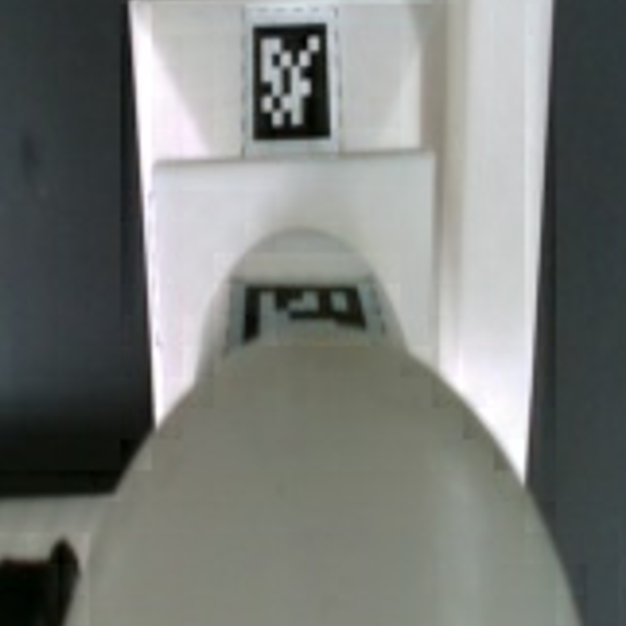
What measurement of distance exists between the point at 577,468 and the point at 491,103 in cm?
9.2

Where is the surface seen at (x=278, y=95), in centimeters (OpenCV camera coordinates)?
(-0.9, -3.3, 16.3)

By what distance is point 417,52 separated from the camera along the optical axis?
166 millimetres

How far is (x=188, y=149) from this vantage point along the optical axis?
165mm

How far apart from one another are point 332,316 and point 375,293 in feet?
0.036

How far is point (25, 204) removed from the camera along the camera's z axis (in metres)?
0.183

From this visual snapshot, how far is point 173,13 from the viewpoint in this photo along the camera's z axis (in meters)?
0.165

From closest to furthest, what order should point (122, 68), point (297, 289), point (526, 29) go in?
1. point (297, 289)
2. point (526, 29)
3. point (122, 68)

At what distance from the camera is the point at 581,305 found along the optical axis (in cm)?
19.8

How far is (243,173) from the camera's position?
0.402ft

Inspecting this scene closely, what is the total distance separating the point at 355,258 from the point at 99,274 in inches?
4.00

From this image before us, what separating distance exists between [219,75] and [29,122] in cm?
6.0

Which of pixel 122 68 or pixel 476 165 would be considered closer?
pixel 476 165

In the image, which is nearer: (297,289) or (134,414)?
(297,289)

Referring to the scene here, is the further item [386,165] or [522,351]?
[522,351]

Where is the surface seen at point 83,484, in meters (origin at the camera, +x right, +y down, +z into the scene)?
(-0.074, 0.031, 0.199)

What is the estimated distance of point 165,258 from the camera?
12.5cm

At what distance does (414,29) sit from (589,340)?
0.280ft

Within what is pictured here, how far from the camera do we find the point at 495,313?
163 millimetres

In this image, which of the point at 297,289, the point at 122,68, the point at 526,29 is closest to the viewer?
the point at 297,289

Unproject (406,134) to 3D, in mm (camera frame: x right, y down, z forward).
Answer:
(26, -28, 168)

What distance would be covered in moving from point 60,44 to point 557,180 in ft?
0.492

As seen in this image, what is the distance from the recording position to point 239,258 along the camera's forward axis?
4.93 inches
